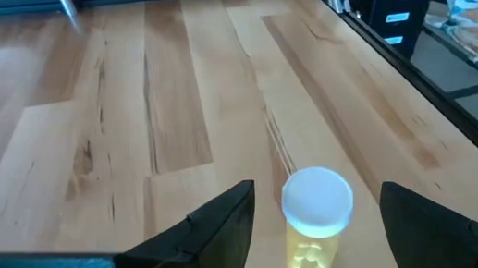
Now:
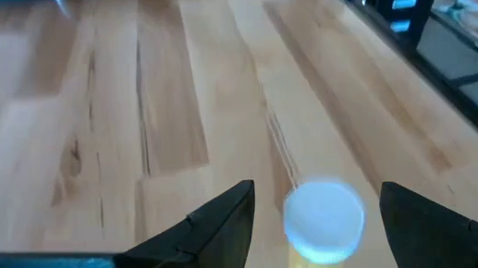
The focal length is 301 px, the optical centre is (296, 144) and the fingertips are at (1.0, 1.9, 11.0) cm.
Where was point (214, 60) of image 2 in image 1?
[217, 69]
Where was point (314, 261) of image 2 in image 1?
[310, 235]
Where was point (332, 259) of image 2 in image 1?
[326, 233]
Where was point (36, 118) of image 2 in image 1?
[50, 121]
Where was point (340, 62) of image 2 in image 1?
[336, 72]
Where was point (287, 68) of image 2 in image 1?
[285, 77]
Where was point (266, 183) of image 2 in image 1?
[266, 182]
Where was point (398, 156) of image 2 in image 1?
[389, 156]
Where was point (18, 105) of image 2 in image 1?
[32, 110]
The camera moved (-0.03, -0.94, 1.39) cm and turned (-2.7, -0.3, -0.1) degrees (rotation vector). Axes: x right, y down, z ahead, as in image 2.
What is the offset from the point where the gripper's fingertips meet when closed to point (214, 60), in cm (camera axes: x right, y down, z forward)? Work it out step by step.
Match in image 1: (217, 69)
Lens distortion: small
Corrected for the turn = (217, 69) rotated by (2.7, 0.3, 0.1) degrees = (218, 54)
Parallax in y = 54 - 60 = -6 px, too small to triangulate
Depth ≈ 26.4 cm
Right of the camera = (x - centre x) · depth / focal length = (214 - 296) · 26.4 / 301 = -7.2 cm
Down from the camera = (y - centre y) · depth / focal length = (60 - 144) · 26.4 / 301 = -7.4 cm
Offset = (right, down, depth) - fingertips = (-7.2, -7.4, 26.4) - (1.0, 1.9, 11.0) = (-8.2, -9.3, 15.4) cm
Between the fingers? no
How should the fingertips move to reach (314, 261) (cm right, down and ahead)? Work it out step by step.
Match in image 1: (310, 235)
Lens distortion: small
Corrected for the turn = (310, 235) rotated by (2.7, 0.3, 0.1) degrees = (311, 220)
Parallax in y = 220 - 261 = -41 px
Pixels from centre = 220 - 144 = 76 px
Depth = (focal length · move down - pixels from centre · move ahead) / parallax = (301 · (-0.94) - 76 · 1.39) / (-41) = (-282.94 - 105.64) / (-41) = -388.58 / (-41) = 9.5 cm
Right of the camera = (x - centre x) · depth / focal length = (314 - 296) · 9.5 / 301 = 0.6 cm
Down from the camera = (y - centre y) · depth / focal length = (261 - 144) · 9.5 / 301 = 3.7 cm
Offset = (right, down, depth) - fingertips = (0.6, 3.7, 9.5) - (1.0, 1.9, 11.0) = (-0.4, 1.8, -1.5) cm
Between the fingers? maybe
